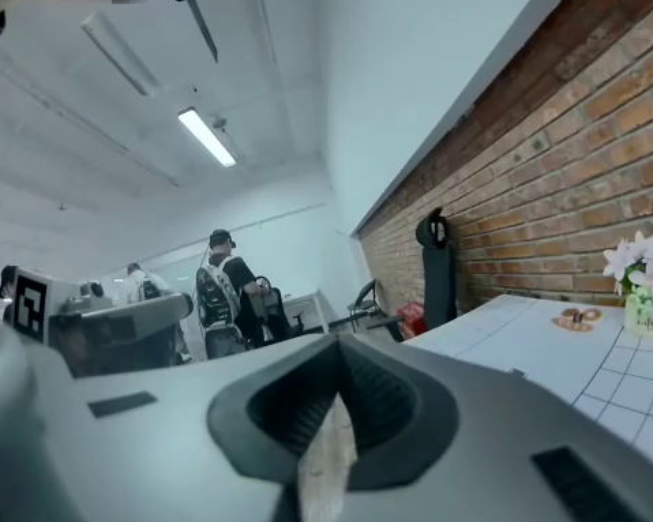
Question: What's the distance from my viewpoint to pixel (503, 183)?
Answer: Approx. 52.6 centimetres

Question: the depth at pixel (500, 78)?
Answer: Approx. 34.0 centimetres

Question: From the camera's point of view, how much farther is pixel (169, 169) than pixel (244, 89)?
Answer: Approx. 111.5 centimetres

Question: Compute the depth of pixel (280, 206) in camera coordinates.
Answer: Approx. 350.2 centimetres

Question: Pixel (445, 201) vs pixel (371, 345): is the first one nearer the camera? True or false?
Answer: False

